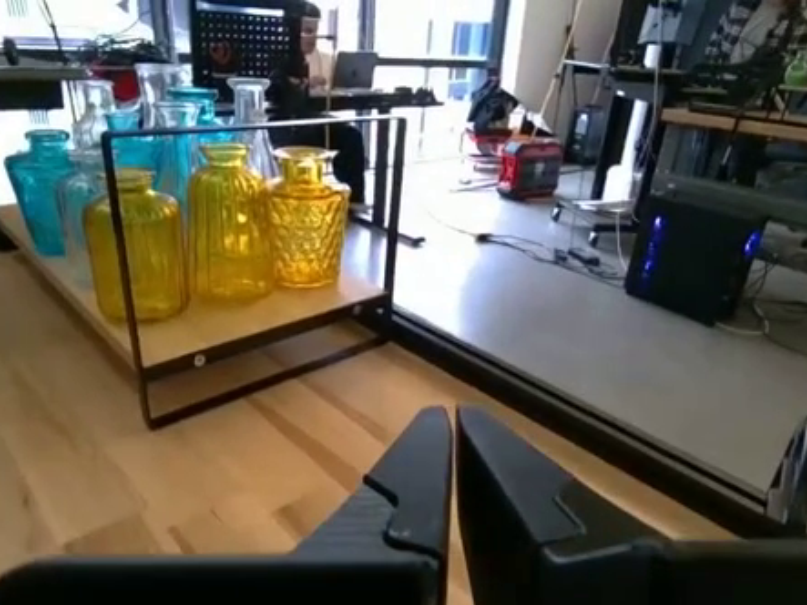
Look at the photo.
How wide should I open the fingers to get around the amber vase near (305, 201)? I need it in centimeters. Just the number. 5.9
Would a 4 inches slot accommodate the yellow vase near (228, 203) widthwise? yes
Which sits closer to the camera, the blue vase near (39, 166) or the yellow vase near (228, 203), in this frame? yellow vase
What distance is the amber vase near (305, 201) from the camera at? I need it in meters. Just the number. 0.445
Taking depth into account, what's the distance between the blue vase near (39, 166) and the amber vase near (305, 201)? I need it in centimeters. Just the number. 22.6
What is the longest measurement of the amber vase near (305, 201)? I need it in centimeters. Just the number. 10.6
